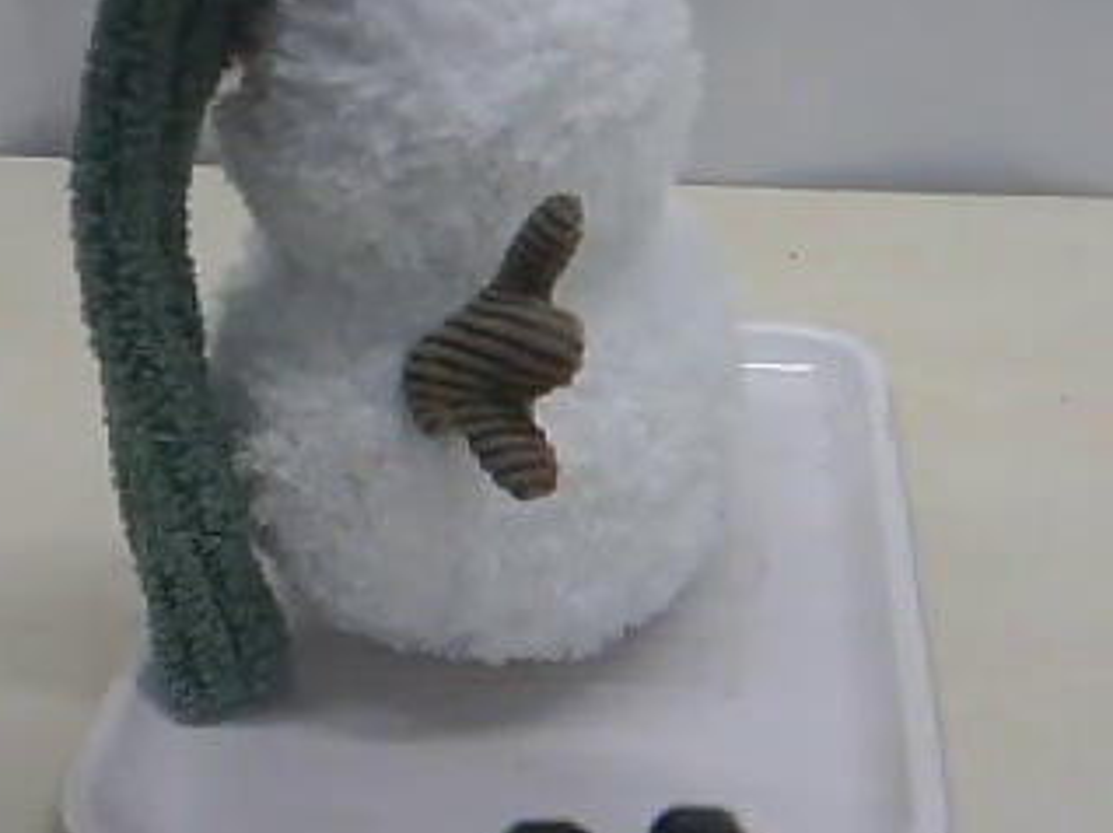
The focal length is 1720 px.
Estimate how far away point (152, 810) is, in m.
0.397
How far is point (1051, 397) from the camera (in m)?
0.547
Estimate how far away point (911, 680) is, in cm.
42.1
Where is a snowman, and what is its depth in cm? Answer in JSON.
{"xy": [474, 348], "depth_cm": 33.5}
